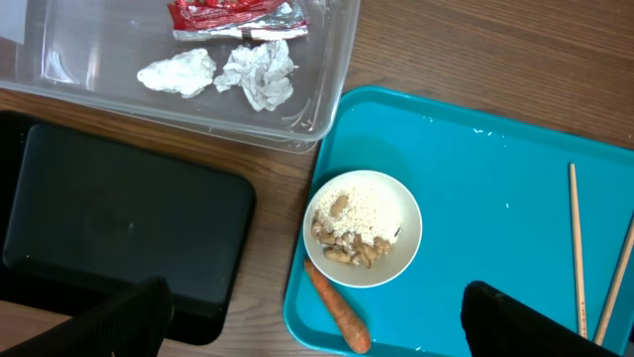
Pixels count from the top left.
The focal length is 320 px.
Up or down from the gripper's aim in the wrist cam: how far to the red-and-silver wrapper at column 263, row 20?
Up 74mm
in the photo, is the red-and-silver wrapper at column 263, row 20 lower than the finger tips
No
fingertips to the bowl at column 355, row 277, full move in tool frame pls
Right 39mm, then down 168mm, then forward 188mm
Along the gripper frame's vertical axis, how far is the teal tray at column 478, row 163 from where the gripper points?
Down 73mm
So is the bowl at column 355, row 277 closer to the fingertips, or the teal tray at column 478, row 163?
The bowl
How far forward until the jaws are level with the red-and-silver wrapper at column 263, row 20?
272mm
